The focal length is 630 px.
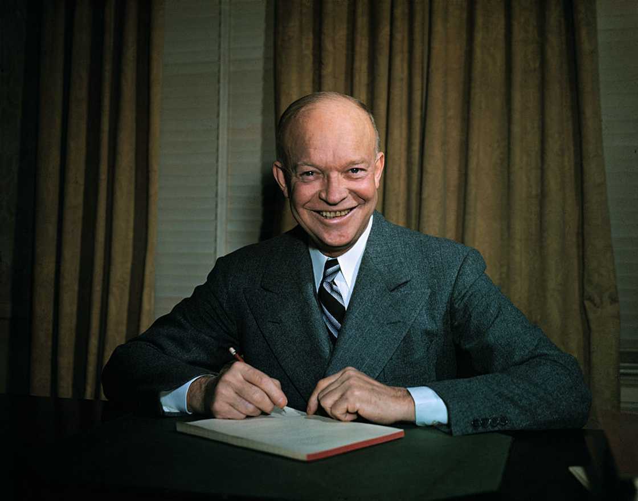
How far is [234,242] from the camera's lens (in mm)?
3373

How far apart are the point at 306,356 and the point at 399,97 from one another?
5.01ft

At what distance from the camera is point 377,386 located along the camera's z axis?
1.45 meters

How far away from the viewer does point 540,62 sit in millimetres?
2832

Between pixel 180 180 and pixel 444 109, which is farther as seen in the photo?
pixel 180 180

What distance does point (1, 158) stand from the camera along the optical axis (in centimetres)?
357

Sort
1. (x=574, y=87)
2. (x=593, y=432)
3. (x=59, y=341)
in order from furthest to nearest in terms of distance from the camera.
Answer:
(x=59, y=341)
(x=574, y=87)
(x=593, y=432)

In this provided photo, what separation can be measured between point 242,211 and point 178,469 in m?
2.39

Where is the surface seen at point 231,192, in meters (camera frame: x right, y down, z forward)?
(-0.47, -0.31, 3.39)

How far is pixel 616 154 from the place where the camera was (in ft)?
9.49

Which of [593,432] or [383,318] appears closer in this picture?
[593,432]

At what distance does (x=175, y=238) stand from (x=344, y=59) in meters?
1.32

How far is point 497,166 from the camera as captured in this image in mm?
2869

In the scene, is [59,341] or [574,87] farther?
[59,341]

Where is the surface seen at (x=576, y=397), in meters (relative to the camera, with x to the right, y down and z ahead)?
(0.62, 0.36, 1.53)

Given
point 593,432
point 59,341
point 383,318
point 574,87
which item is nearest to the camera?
point 593,432

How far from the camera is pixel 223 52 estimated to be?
339 centimetres

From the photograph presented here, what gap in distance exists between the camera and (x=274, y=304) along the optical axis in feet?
6.47

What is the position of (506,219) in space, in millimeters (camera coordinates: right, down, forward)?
(856, -139, 2883)

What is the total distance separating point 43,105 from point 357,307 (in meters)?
2.49

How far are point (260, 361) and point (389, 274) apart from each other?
0.50m

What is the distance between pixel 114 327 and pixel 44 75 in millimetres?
1449

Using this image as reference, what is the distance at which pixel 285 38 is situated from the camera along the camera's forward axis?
3.07m
